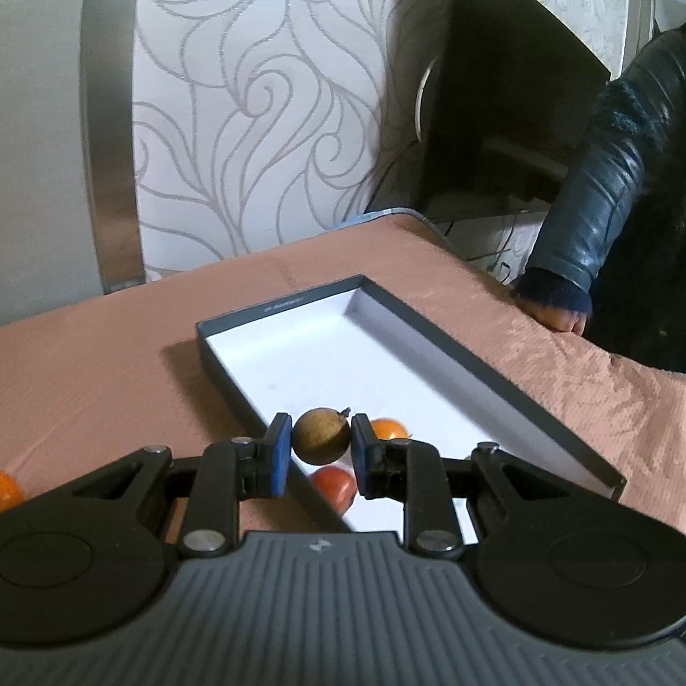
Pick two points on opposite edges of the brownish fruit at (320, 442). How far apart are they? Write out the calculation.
Actual span ≈ 2.2 cm
Edge pixels: (320, 408), (320, 465)
Span in the image = 465 − 408 = 57 px
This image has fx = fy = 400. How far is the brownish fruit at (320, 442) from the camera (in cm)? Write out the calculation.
Depth = focal length × actual span ÷ span in the image = 400 × 2.2 ÷ 57 = 15.4 cm
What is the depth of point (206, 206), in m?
0.53
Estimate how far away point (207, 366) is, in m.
0.30
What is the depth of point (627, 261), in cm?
49.2
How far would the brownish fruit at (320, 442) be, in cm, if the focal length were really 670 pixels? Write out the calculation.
Depth = focal length × actual span ÷ span in the image = 670 × 2.2 ÷ 57 = 25.9 cm
